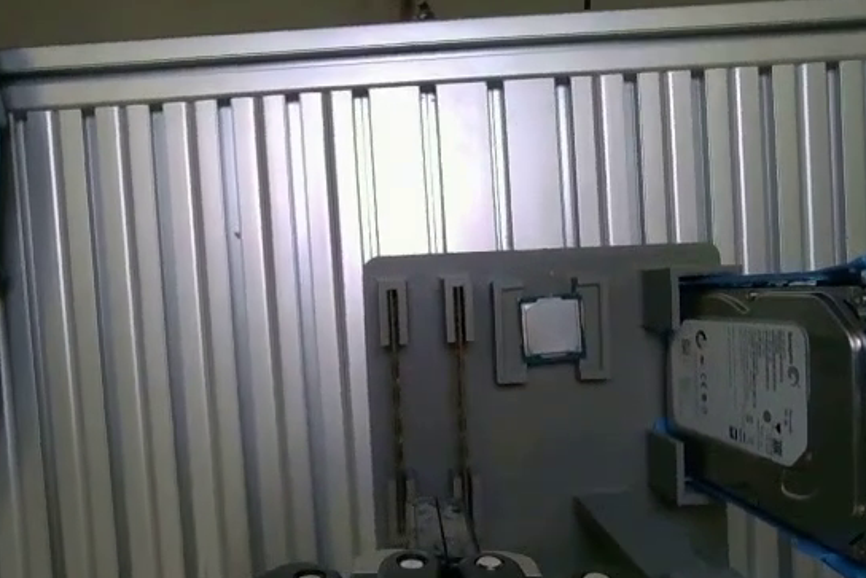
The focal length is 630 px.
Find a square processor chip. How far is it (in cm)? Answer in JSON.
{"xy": [550, 330], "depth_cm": 35.0}
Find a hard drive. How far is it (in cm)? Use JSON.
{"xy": [772, 395], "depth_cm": 26.4}
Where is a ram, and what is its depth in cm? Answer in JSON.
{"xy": [393, 402], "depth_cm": 36.1}
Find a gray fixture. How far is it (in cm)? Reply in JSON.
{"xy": [518, 460], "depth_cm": 36.4}
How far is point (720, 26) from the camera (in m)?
0.363
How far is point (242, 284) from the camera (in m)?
0.368
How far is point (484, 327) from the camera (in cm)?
35.9
